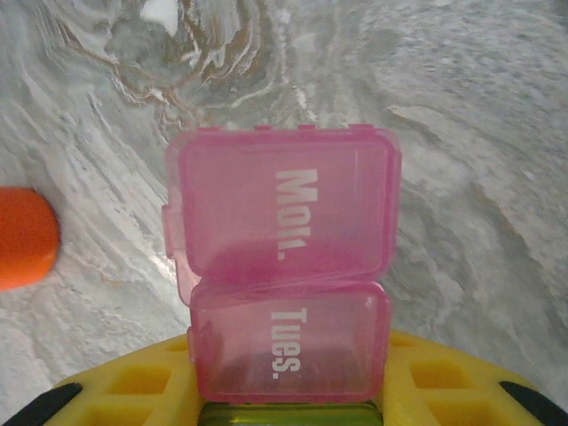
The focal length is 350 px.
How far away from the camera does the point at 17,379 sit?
18.5 cm

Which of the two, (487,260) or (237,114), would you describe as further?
(237,114)

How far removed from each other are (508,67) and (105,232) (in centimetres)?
18.0

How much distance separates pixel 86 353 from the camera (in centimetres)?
17.2

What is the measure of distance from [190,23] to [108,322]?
14.4 centimetres

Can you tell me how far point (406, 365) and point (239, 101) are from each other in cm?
11.6

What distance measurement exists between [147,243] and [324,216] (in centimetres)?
12.1

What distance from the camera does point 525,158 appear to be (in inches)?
4.57

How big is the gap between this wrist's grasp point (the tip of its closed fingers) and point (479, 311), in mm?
74

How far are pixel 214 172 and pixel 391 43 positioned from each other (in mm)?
101

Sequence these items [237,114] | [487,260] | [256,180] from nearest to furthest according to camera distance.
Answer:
[256,180], [487,260], [237,114]

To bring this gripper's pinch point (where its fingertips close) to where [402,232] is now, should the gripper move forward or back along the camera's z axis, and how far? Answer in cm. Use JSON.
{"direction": "forward", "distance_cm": 3.5}

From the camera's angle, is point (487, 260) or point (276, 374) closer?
point (276, 374)

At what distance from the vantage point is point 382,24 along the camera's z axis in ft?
0.417

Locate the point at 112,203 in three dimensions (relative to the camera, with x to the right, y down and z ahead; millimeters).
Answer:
(-82, -5, 164)

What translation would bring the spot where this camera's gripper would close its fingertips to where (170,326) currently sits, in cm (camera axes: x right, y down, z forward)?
(-5.3, 1.6, 6.4)

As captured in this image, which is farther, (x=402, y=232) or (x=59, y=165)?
(x=59, y=165)

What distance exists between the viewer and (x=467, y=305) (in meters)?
0.123

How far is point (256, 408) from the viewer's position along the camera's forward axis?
6.9 centimetres

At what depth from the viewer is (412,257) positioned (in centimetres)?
12.8

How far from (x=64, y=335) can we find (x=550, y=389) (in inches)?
8.32

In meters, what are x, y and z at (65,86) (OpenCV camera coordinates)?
(-0.108, -0.063, 0.169)

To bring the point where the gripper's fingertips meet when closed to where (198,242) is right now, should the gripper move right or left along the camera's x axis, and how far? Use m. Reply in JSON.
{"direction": "left", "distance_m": 0.017}

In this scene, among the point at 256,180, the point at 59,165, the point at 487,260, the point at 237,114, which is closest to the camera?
the point at 256,180

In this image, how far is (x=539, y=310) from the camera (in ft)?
0.383

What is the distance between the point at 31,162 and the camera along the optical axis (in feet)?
0.581

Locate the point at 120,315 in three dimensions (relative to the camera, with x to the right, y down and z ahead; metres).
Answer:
(-0.079, 0.049, 0.165)
